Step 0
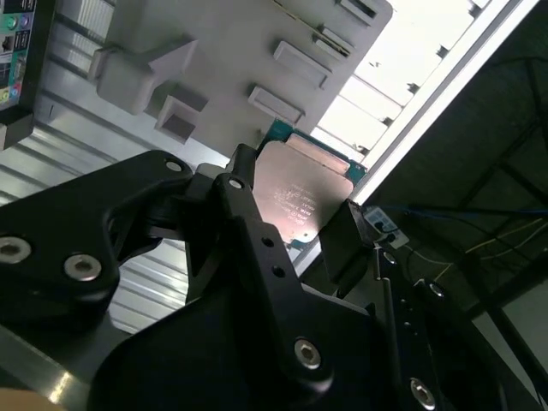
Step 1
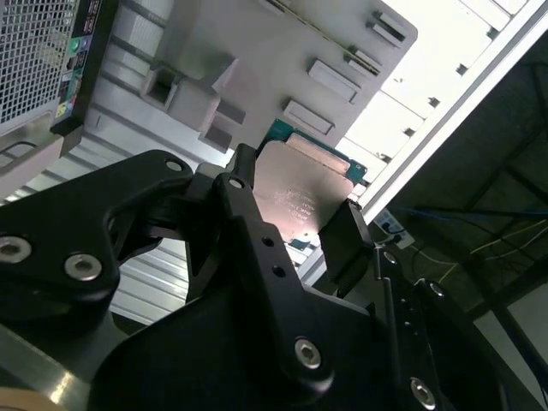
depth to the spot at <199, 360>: 2.4 inches
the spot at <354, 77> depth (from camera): 13.8 inches
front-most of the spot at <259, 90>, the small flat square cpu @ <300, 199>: The small flat square cpu @ <300, 199>
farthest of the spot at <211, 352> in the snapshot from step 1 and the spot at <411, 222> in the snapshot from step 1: The spot at <411, 222> in the snapshot from step 1
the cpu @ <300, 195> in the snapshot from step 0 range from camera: 5.7 inches
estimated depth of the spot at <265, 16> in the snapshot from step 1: 12.8 inches
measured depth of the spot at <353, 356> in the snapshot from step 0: 3.0 inches
